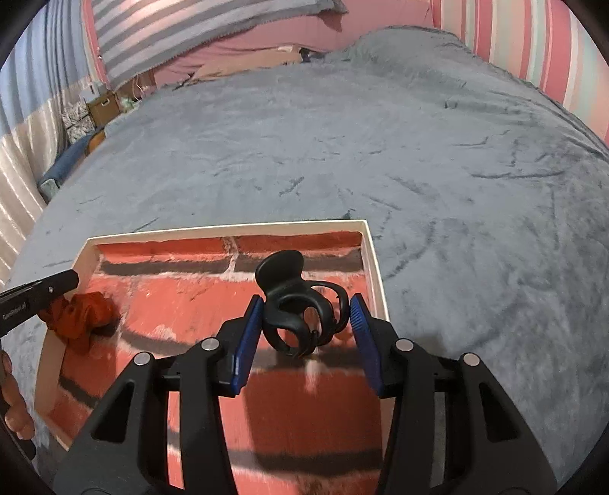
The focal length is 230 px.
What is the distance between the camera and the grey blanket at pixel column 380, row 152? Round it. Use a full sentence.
From the look of it, the grey blanket at pixel column 380, row 152 is 12 inches from the camera.
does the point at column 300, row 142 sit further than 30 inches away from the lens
No
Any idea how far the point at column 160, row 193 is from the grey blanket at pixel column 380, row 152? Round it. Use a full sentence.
The direct distance between the point at column 160, row 193 and the grey blanket at pixel column 380, row 152 works out to 13 inches.
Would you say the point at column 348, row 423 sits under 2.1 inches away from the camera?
No
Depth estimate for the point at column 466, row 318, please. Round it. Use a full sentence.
From where the picture was taken, the point at column 466, row 318 is about 6 inches away.
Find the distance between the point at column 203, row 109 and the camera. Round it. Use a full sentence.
Relative to the camera, the point at column 203, row 109 sits at a depth of 22 inches.
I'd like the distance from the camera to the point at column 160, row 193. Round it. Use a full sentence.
The photo places the point at column 160, row 193 at a depth of 12 inches.
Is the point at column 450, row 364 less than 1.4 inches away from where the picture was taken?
No
